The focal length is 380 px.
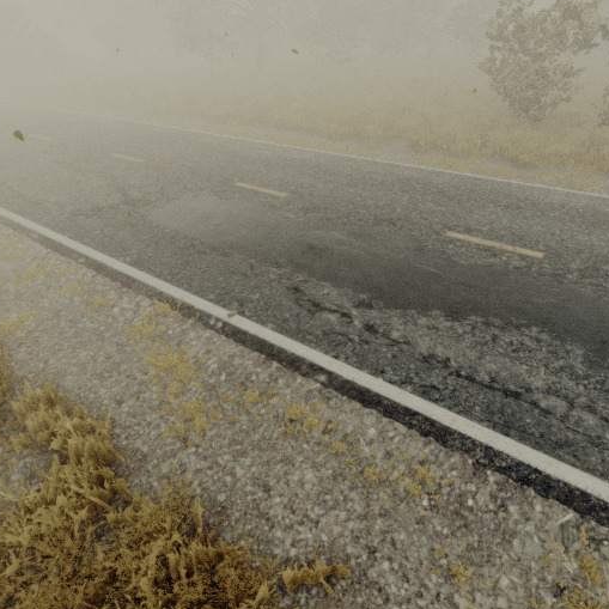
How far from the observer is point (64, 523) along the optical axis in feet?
10.3

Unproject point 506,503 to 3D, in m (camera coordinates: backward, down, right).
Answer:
(-3.23, 1.68, 1.71)

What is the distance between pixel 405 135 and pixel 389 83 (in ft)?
38.7

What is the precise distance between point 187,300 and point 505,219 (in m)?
5.78

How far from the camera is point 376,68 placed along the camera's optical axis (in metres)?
26.3

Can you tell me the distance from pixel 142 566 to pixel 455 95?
21.3 metres

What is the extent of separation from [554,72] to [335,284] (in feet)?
40.7

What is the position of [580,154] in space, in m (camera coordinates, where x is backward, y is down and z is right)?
(-10.54, -4.12, 7.62)

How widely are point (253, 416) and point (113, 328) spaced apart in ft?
8.55

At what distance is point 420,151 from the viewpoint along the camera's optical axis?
11.6 m

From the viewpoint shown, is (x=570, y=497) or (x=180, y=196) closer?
(x=570, y=497)

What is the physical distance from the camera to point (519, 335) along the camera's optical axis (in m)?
4.56

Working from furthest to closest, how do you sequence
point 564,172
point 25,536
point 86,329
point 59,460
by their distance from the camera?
point 564,172
point 86,329
point 59,460
point 25,536

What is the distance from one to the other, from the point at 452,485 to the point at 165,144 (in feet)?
41.0

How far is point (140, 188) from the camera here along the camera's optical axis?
8992 millimetres

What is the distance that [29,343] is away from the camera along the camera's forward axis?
5.12 metres

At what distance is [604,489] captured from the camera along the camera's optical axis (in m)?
3.16

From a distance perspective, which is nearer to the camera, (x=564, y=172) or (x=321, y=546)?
(x=321, y=546)

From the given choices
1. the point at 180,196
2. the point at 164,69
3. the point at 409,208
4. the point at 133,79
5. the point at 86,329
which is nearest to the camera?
the point at 86,329

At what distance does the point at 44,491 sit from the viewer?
319 cm

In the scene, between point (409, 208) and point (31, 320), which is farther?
point (409, 208)

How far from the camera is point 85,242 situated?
709cm

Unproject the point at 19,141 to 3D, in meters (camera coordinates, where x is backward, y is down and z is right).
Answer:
(-13.02, -5.50, -9.63)
